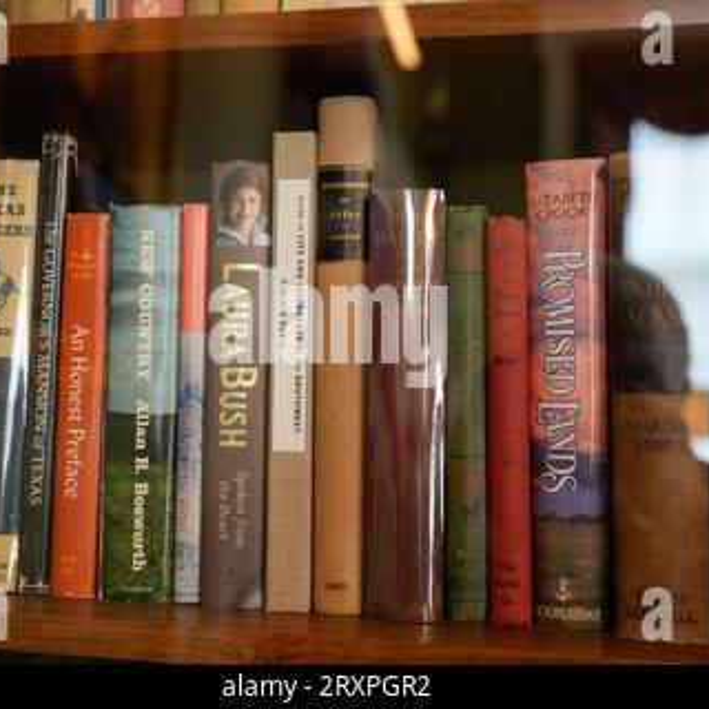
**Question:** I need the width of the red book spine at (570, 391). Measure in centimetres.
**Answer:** 3.6

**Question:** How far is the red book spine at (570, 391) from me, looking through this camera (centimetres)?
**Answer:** 59.6

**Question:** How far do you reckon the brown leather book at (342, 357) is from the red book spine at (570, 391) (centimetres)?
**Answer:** 11.7

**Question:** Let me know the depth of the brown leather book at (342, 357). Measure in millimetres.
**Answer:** 617

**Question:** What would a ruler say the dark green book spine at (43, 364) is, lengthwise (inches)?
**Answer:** 9.6

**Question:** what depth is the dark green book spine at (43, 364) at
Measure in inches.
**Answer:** 24.9

